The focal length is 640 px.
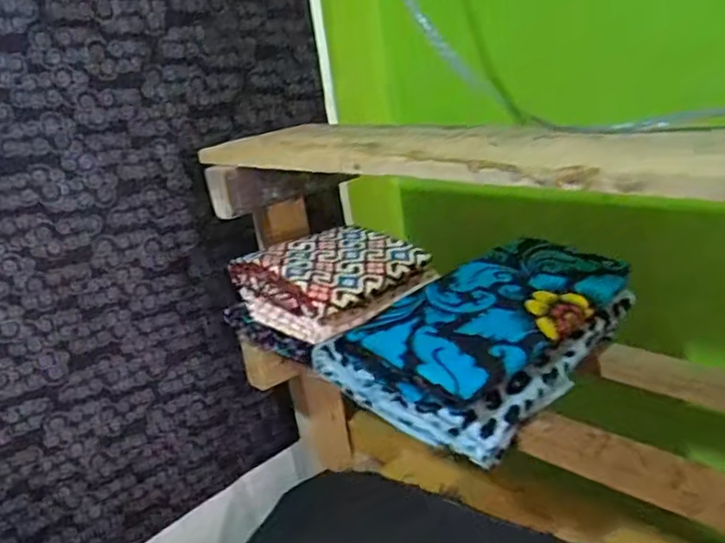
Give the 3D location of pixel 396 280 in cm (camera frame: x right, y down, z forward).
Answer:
(3.6, 1.0, 68.3)

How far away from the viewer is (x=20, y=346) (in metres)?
0.676

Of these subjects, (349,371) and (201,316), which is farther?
(201,316)

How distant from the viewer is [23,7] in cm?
63.7

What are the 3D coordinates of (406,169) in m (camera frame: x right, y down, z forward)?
(0.037, -0.085, 0.535)

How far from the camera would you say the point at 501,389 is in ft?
1.733

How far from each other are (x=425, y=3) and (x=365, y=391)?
1.931ft

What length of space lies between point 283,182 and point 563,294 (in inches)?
12.94

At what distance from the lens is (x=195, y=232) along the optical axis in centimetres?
79.5

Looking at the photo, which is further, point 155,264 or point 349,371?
point 155,264

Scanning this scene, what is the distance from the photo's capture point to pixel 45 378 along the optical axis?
698mm

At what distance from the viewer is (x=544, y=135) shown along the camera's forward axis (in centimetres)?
53.7

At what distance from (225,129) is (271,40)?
13.1 centimetres

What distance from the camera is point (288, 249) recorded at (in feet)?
2.390

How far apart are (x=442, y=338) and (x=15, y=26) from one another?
1.657 feet

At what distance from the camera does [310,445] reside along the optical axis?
888mm

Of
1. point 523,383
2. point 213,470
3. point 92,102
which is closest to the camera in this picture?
point 523,383

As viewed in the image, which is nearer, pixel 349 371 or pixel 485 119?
pixel 349 371

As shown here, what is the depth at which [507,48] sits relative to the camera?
0.828 metres

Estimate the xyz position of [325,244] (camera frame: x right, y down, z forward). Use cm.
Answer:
(-4.2, -3.0, 73.9)

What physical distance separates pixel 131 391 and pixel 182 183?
0.255 meters

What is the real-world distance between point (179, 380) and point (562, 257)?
1.605ft

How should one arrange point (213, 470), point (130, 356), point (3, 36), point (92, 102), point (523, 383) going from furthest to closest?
1. point (213, 470)
2. point (130, 356)
3. point (92, 102)
4. point (3, 36)
5. point (523, 383)
